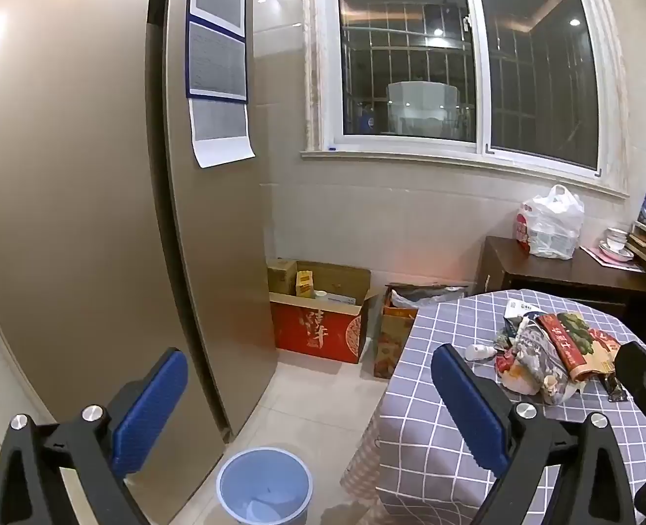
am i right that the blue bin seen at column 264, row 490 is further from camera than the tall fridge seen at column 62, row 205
yes

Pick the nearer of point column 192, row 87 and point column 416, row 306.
point column 192, row 87

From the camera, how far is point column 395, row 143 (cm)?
134.7 cm

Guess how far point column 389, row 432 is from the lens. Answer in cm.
32.7 cm

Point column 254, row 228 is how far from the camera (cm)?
103.5 cm

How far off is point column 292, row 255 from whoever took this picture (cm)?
157.1 cm

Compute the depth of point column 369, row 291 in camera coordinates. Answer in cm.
139.3 cm

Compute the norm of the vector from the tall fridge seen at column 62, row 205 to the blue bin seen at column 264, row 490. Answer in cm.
97.8 cm

